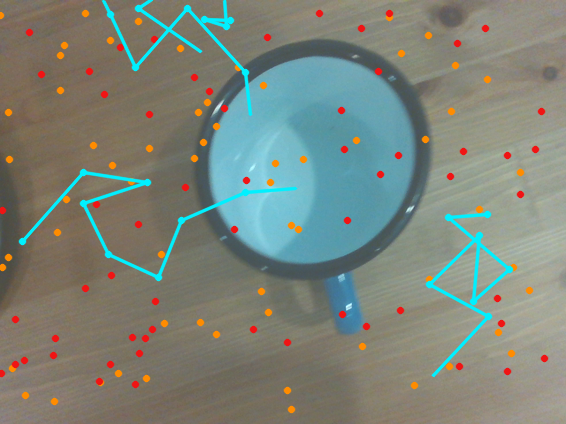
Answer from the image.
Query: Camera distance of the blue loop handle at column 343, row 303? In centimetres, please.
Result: 26.3
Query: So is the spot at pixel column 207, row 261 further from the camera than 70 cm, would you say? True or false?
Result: false
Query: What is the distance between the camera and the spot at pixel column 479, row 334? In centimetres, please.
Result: 27.6
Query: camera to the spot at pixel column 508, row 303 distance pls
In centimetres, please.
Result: 27.6
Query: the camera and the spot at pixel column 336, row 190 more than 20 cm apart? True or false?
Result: true
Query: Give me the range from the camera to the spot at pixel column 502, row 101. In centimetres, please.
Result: 28.4
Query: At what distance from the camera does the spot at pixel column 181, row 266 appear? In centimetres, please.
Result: 29.0
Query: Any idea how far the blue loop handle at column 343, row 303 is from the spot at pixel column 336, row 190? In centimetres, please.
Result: 6.1
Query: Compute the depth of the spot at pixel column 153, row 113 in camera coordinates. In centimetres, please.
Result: 29.8
